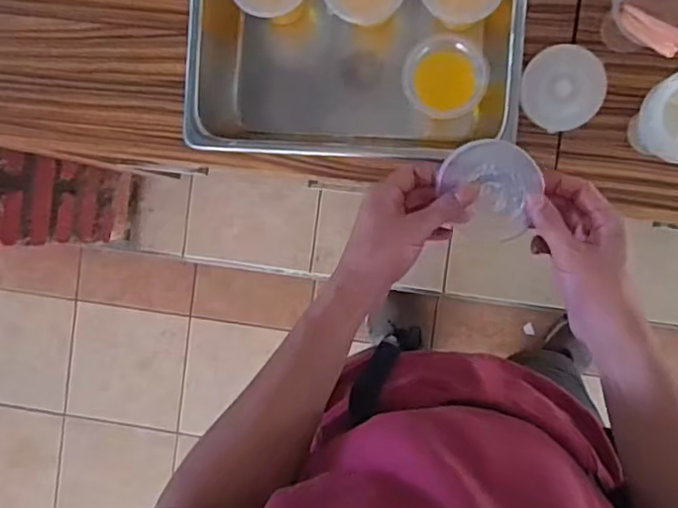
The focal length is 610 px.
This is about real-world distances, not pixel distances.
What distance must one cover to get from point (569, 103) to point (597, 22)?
10.4cm

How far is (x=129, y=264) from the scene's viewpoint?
149.4 centimetres

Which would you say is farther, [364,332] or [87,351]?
[87,351]

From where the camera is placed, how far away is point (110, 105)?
31.48 inches

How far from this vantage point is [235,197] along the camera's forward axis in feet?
4.485

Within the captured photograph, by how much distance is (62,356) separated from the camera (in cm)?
155.0

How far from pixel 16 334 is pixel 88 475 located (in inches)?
16.07

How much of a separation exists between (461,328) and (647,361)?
0.959 metres

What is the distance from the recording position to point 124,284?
1.511m

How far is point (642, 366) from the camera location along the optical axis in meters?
0.464

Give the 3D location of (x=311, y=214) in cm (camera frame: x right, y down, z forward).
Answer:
(-6.0, -8.7, 133.6)

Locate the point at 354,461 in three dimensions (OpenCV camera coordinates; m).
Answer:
(0.011, 0.151, 0.442)

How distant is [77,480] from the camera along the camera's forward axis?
5.182 feet

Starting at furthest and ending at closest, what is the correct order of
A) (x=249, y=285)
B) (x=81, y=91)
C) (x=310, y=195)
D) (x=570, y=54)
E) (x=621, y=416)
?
1. (x=249, y=285)
2. (x=310, y=195)
3. (x=81, y=91)
4. (x=570, y=54)
5. (x=621, y=416)

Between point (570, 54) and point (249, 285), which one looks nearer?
point (570, 54)

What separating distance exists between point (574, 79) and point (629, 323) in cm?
33.6

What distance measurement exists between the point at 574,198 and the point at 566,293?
85 millimetres

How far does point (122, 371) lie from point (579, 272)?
1.328 meters

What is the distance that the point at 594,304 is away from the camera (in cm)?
49.1

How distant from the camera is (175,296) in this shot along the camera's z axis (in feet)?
4.926

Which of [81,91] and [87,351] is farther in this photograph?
[87,351]

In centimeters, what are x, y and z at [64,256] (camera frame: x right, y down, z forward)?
(-68.4, 0.8, 153.2)

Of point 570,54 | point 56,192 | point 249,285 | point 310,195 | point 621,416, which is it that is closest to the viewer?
point 621,416
